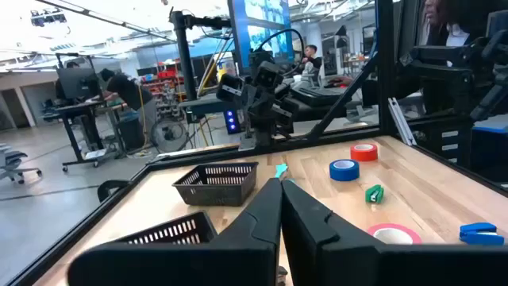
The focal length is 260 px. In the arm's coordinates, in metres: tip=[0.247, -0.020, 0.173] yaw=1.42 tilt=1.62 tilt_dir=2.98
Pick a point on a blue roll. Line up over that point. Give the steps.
Blue roll: at (344, 168)
Spot straight below the gripper: below the image
Error right in the image ≈ 0.133 m
Error up in the image ≈ 0.356 m
Image right, in the arm's axes = (cos(yaw), sin(yaw)) = (cos(1.42), sin(1.42)) = (0.150, 0.989)
Image up, in the arm's axes = (-sin(yaw), cos(yaw)) = (-0.989, 0.150)
Move = error right · image right + error up · image up = 0.133 · (0.150, 0.989) + 0.356 · (-0.989, 0.150) = (-0.332, 0.185) m
New position = tip + move = (0.247, -0.020) + (-0.332, 0.185) = (-0.085, 0.165) m
Distance to move = √((-0.332)² + 0.185²) = 0.380 m
Lined up to begin with (within 0.02 m)? 0.380 ≥ 0.02, so no
